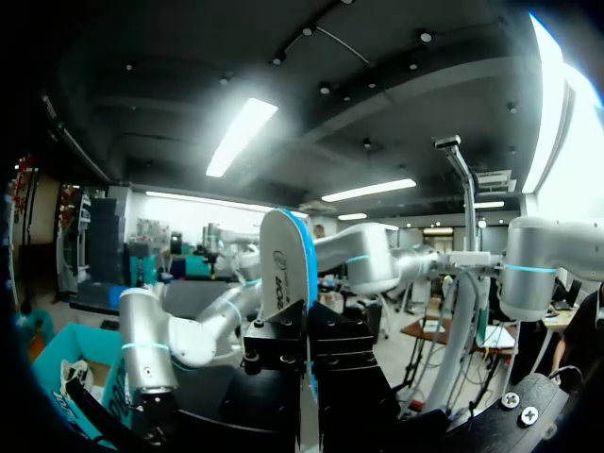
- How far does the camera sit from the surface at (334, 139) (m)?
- 2.97 m
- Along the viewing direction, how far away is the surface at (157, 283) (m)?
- 1.60 m
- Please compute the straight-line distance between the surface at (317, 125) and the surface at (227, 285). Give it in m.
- 2.24 m
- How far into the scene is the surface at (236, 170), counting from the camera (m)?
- 4.07 m
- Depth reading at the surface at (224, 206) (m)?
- 4.93 m
